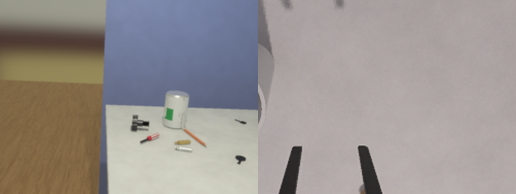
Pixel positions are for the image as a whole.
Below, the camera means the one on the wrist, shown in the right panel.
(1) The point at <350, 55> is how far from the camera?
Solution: 26.4 cm
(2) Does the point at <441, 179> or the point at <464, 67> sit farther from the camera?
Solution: the point at <441, 179>
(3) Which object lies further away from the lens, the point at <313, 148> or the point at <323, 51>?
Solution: the point at <313, 148>
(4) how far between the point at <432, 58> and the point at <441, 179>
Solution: 17.1 cm
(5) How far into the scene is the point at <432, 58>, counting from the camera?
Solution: 28.6 cm
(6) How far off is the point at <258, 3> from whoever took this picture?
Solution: 22.1 cm
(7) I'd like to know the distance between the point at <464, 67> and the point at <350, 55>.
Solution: 12.4 cm
